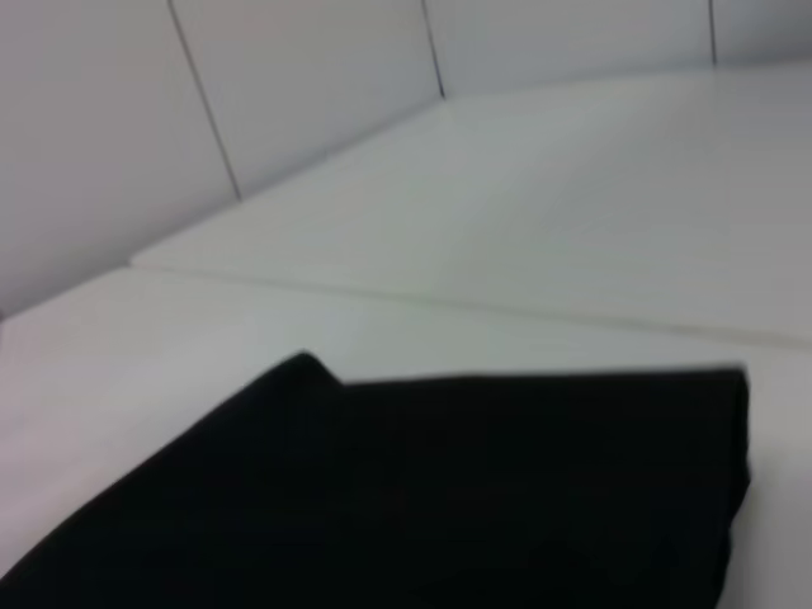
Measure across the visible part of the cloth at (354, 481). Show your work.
Physical size ≈ 30.0 cm
Opposite edges: (120, 481), (748, 482)
Size in the image = √((748 − 120)² + (482 − 481)²) = 628 px
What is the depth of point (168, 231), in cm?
88.0
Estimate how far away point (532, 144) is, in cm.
90.5
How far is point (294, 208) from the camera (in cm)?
89.3
